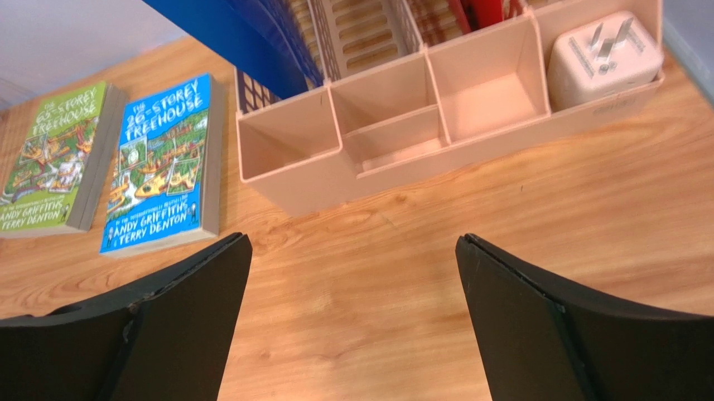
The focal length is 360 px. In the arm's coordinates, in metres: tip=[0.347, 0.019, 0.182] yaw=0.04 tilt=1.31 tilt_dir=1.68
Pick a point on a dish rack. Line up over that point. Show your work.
Dish rack: at (408, 84)
Where the gripper would land: (406, 299)
Offset right in the picture ~ 0.021 m
Offset up in the picture ~ 0.161 m
Picture right, in the arm's axes = (cos(yaw), sin(yaw)) = (cos(0.04), sin(0.04)) = (0.999, 0.040)
Picture up, in the arm's axes = (-sin(yaw), cos(yaw)) = (-0.040, 0.999)
Move = offset right * picture right + offset up * picture up = 0.021 * (0.999, 0.040) + 0.161 * (-0.040, 0.999) = (0.015, 0.162) m
Target = tip + move = (0.347, 0.019) + (0.015, 0.162) = (0.362, 0.181) m
Distance to move = sqrt(0.015**2 + 0.162**2) = 0.163 m
Lined up before moving (within 0.02 m)? 0.163 >= 0.02, so no
